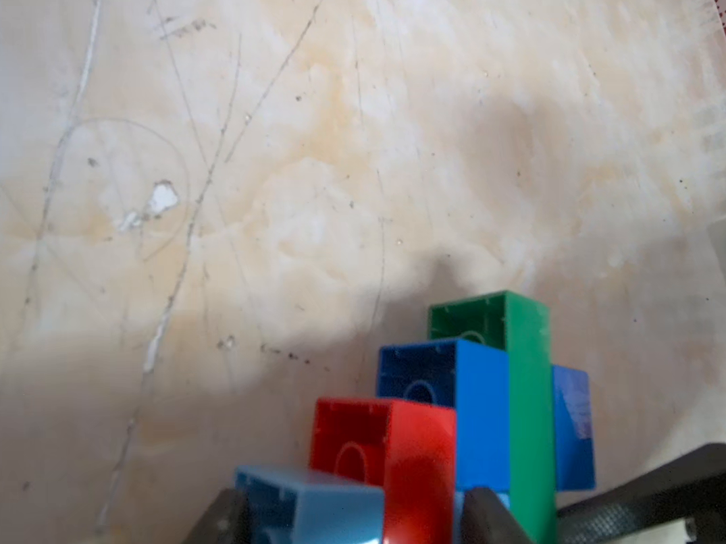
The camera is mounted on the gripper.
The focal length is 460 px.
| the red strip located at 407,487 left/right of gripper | Right. |
